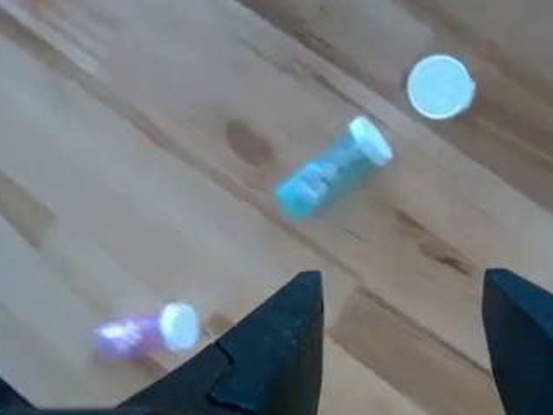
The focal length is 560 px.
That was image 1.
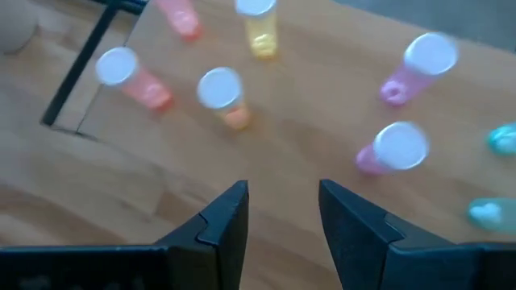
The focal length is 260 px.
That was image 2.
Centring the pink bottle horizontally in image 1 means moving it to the right.
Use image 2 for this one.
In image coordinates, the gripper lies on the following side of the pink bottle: left.
